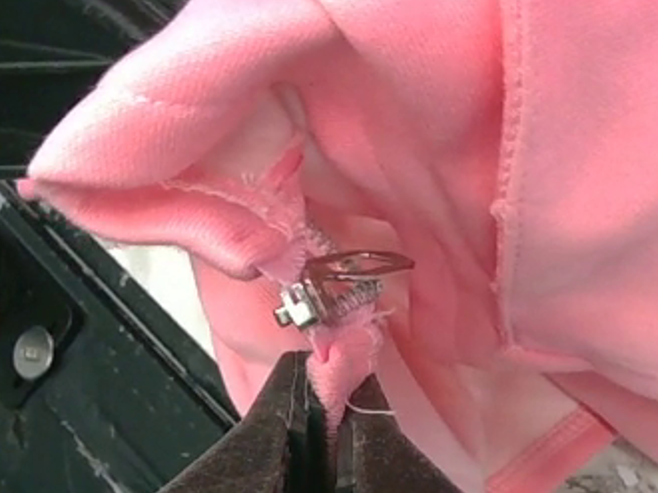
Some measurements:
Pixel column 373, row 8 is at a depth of 4.3 inches.
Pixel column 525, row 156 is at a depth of 5.0 inches.
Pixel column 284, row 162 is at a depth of 5.4 inches.
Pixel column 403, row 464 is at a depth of 3.7 inches.
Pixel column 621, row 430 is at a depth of 9.8 inches.
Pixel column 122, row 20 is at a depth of 5.6 inches.
